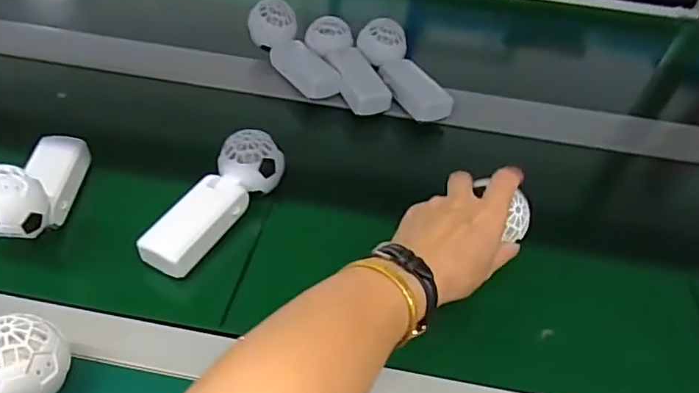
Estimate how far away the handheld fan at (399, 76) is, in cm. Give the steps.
Edges: (370, 21), (441, 120)
Physical span ≈ 15.0 cm
Span in the image = √((441 − 370)² + (120 − 21)²) = 122 px
Focal length ≈ 520 px
Depth = focal length × physical span ÷ span in the image = 520 × 15.0 ÷ 122 = 63.9 cm
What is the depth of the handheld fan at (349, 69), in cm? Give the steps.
Edges: (317, 18), (381, 113)
Physical span ≈ 14.3 cm
Span in the image = √((381 − 317)² + (113 − 18)²) = 115 px
Depth = focal length × physical span ÷ span in the image = 520 × 14.3 ÷ 115 = 64.7 cm
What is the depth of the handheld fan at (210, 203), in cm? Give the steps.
Edges: (271, 137), (156, 269)
Physical span ≈ 15.9 cm
Span in the image = √((271 − 156)² + (269 − 137)²) = 175 px
Depth = focal length × physical span ÷ span in the image = 520 × 15.9 ÷ 175 = 47.2 cm
